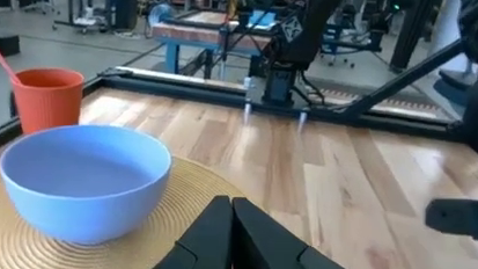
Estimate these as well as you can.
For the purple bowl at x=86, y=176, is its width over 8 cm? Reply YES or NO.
YES
